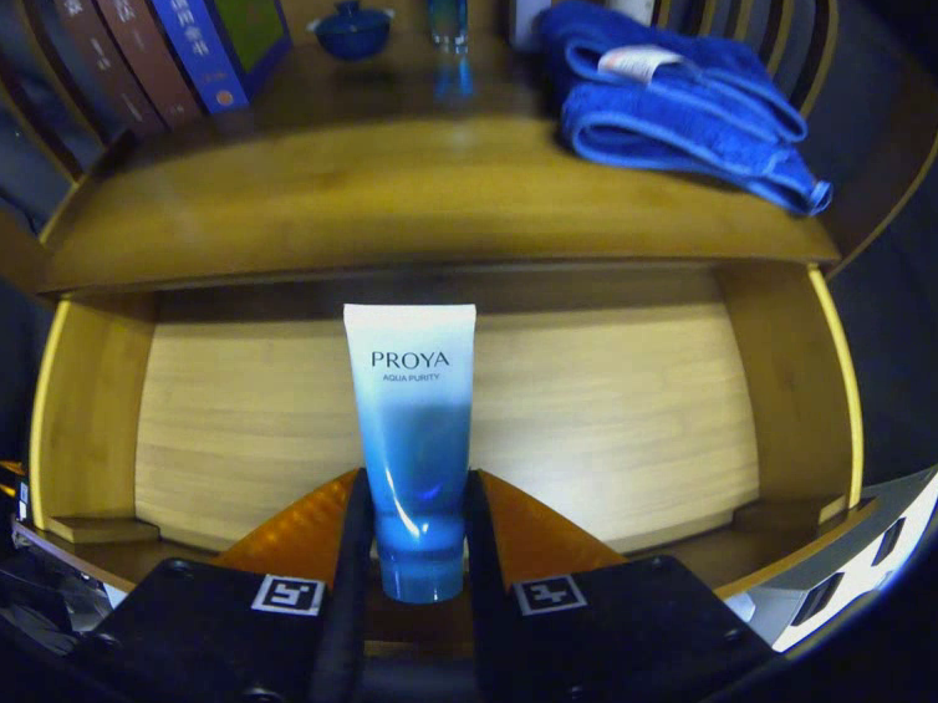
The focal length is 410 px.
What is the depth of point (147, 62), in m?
0.193
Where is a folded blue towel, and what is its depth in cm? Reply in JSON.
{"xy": [674, 97], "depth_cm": 14.5}
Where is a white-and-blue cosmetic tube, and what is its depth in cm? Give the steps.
Pixel: (409, 439)
Edges: (363, 454), (469, 454)
Size in pixels = 469 - 363 = 106 px
Real size: about 3.4 cm
Distance = focal length * real size / size in pixels = 410 * 3.4 / 106 = 13.2 cm
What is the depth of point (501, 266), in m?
0.176
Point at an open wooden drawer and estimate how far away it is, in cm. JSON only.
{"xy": [91, 414], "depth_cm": 21.3}
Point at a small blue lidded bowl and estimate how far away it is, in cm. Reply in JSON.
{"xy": [353, 27], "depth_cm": 23.4}
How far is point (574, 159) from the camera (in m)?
0.199
